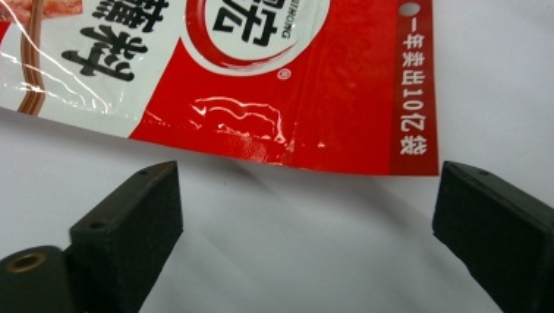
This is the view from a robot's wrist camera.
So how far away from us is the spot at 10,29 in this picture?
Around 12.1 cm.
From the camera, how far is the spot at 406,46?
Its depth is about 12.1 cm.
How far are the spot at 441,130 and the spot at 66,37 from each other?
About 15.4 cm apart.
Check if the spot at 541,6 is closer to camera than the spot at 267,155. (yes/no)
No
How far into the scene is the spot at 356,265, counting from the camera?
It's roughly 10.6 cm from the lens.
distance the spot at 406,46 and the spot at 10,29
Approximately 15.1 cm.
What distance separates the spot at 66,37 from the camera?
Estimated at 12.6 cm.
